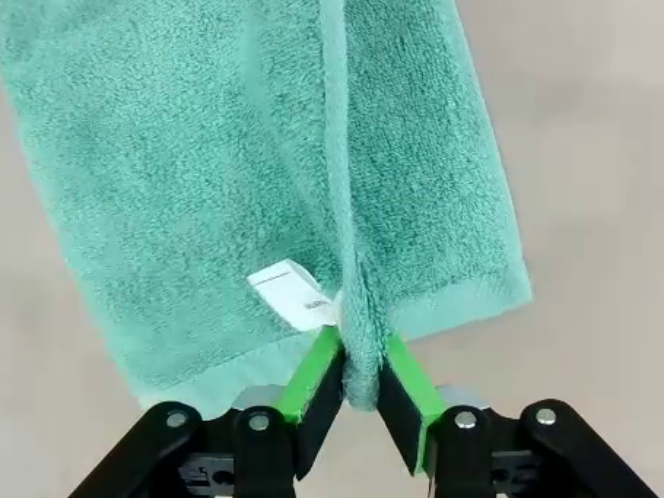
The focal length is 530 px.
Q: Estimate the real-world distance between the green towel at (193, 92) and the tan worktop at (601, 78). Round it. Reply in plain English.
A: The distance of the green towel at (193, 92) from the tan worktop at (601, 78) is about 16 centimeters.
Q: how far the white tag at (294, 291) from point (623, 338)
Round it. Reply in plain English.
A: The straight-line distance between the white tag at (294, 291) and point (623, 338) is 15 centimeters.
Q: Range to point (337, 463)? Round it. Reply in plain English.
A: The estimated depth of point (337, 463) from the camera is 24 centimeters.
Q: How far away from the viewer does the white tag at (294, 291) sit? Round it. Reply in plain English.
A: The z-distance from the camera to the white tag at (294, 291) is 21 centimeters.
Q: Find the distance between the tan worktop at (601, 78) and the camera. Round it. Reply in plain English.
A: From the lens, the tan worktop at (601, 78) is about 18 centimeters away.
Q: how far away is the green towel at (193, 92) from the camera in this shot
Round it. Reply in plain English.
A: The green towel at (193, 92) appears at a camera distance of 19 centimeters.
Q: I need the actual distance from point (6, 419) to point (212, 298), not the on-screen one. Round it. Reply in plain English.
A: From point (6, 419) to point (212, 298) it is 15 centimeters.
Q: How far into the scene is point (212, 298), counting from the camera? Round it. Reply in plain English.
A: The distance between the camera and point (212, 298) comes out to 22 centimeters.
